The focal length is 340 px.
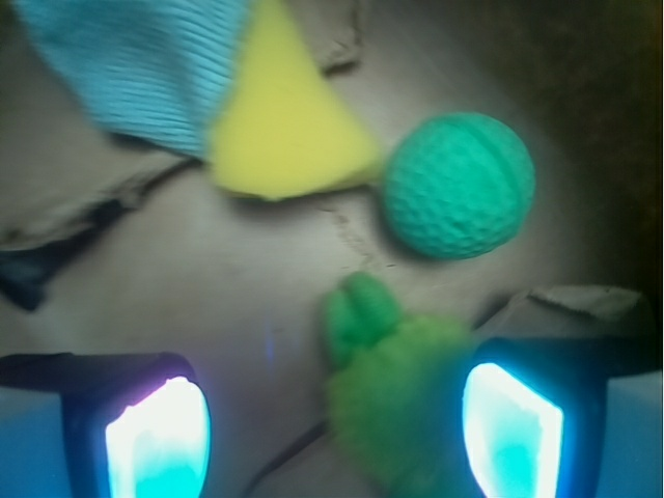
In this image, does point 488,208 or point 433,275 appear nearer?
point 488,208

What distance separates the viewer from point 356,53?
0.11 m

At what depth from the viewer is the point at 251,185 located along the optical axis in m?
0.09

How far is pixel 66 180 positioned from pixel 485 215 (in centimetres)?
13.5

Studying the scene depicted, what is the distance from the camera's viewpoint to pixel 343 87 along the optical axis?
11.4 cm

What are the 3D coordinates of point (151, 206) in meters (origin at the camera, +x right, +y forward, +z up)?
(-0.057, 0.117, 0.016)

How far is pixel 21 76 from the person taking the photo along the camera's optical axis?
11.5 centimetres

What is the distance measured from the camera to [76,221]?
0.370 ft

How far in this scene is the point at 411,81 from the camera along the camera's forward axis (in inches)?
4.47

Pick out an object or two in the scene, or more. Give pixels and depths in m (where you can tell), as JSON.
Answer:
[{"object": "light blue cloth", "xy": [136, 62]}, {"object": "ball", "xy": [459, 186]}, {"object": "yellow sponge", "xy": [281, 125], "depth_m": 0.093}, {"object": "animal", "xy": [390, 389]}]

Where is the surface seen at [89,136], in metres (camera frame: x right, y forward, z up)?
(-0.080, 0.116, 0.041)

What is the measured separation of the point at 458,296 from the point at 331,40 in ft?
0.32

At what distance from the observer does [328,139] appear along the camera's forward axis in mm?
95

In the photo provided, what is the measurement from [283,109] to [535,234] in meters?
0.10

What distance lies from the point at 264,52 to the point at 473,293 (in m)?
0.10

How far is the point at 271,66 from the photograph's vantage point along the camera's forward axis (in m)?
0.09
